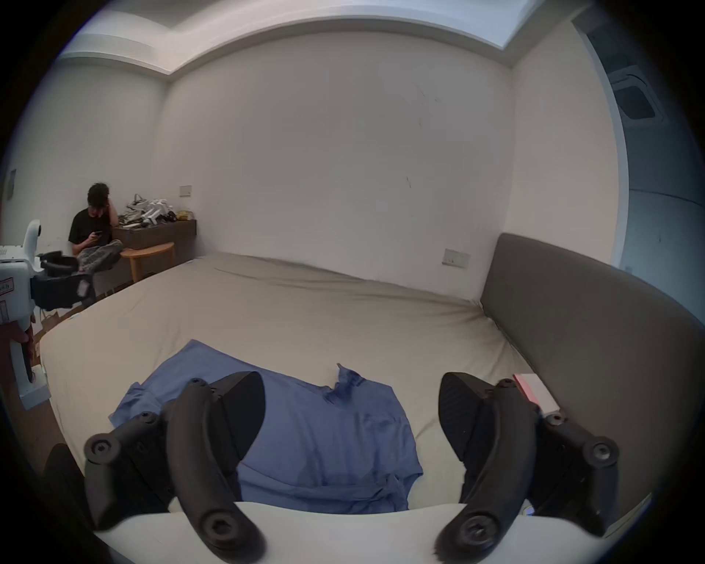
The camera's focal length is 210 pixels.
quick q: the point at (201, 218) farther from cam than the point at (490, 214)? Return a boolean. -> true
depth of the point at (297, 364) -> 56.6cm
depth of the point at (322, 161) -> 114.1cm
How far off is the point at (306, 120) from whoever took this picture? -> 105.6cm
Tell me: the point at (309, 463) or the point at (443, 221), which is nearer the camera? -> the point at (309, 463)
